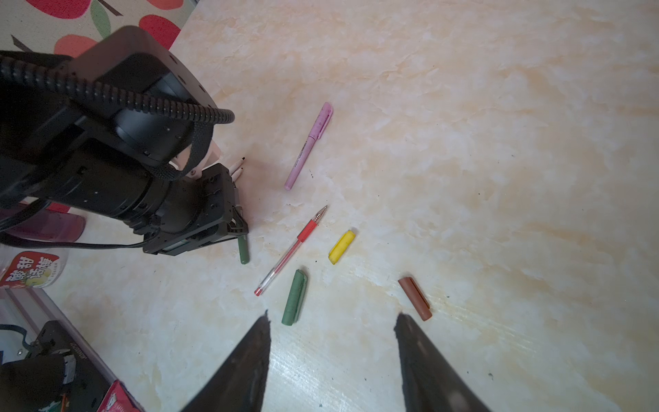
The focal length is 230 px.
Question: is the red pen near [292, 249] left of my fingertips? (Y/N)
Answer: Y

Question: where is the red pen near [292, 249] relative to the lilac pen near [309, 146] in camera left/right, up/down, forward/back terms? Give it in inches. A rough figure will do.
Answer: left 1 in, down 5 in, back 2 in

